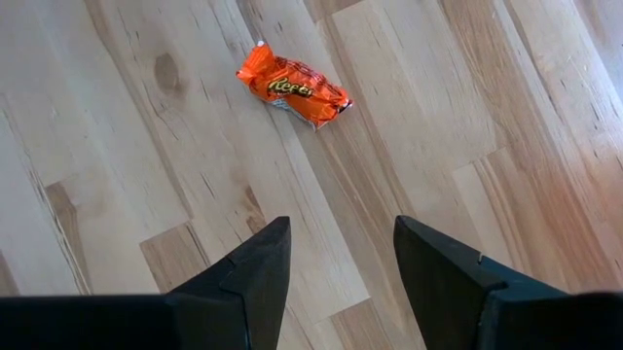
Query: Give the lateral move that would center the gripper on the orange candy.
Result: 0.036 metres to the left
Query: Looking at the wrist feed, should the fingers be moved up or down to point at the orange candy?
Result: up
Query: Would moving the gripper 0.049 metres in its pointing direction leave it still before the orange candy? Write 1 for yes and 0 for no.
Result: 1
